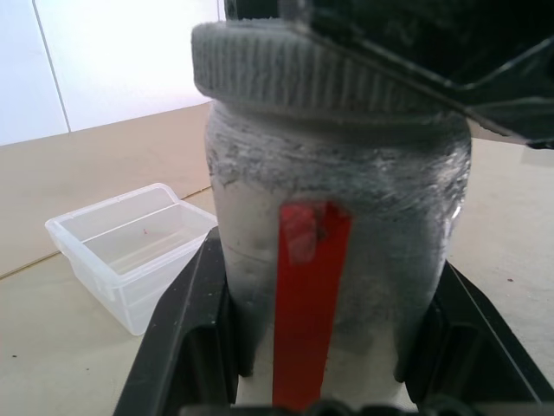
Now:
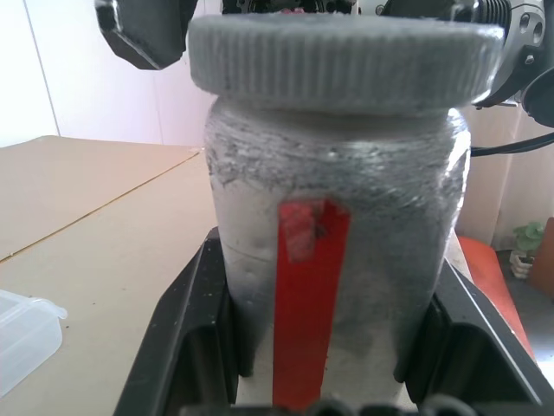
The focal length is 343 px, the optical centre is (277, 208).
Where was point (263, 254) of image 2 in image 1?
moved
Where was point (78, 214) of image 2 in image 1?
hidden
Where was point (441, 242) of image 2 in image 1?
on the gripper
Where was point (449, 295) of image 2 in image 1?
on the gripper
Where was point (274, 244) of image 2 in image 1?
moved
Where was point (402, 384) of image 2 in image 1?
on the gripper
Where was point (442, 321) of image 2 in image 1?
on the gripper
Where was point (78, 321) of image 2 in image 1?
hidden
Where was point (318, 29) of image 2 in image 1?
moved
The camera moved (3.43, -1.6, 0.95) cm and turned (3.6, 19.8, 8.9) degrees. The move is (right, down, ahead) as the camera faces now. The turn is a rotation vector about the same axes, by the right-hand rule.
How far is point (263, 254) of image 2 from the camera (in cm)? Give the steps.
In image 1: it moved, so can't triangulate
Estimated depth: about 5.7 cm
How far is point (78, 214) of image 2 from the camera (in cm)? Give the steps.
In image 1: hidden, so can't triangulate
Estimated depth: about 39.5 cm
